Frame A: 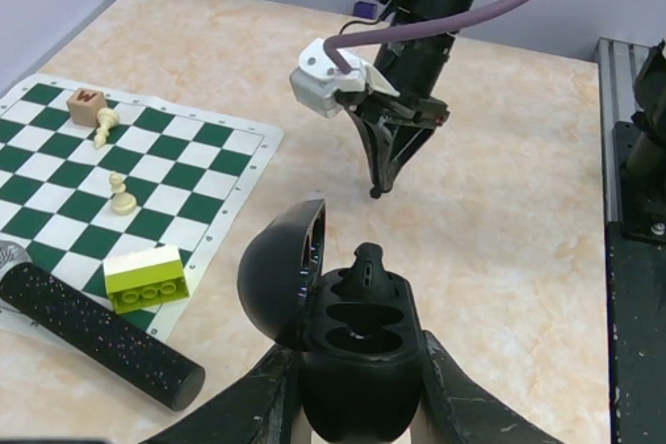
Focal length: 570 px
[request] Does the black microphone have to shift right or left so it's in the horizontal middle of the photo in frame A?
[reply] right
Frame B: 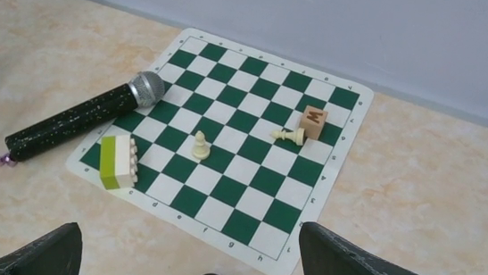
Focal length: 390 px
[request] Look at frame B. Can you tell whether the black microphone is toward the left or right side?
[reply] left
